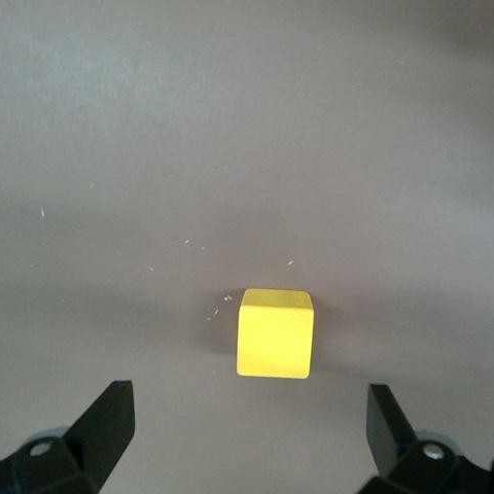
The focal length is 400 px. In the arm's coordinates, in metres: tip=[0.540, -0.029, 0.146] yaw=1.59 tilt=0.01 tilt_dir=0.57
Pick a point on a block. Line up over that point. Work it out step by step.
Block: at (276, 331)
Where the gripper would land: (262, 322)
Offset right in the picture ≈ 0.009 m
Offset up in the picture ≈ -0.006 m
Picture right, in the arm's axes = (cos(yaw), sin(yaw)) = (cos(1.59), sin(1.59)) = (-0.019, 1.000)
Picture up, in the arm's axes = (-sin(yaw), cos(yaw)) = (-1.000, -0.019)
Move = offset right × picture right + offset up × picture up = 0.009 × (-0.019, 1.000) + (-0.006) × (-1.000, -0.019) = (0.006, 0.009) m
Target = tip + move = (0.540, -0.029) + (0.006, 0.009) = (0.546, -0.020) m
Length of the move = √(0.006² + 0.009²) = 0.011 m
Lined up to begin with (within 0.02 m)? 0.011 < 0.02, so yes
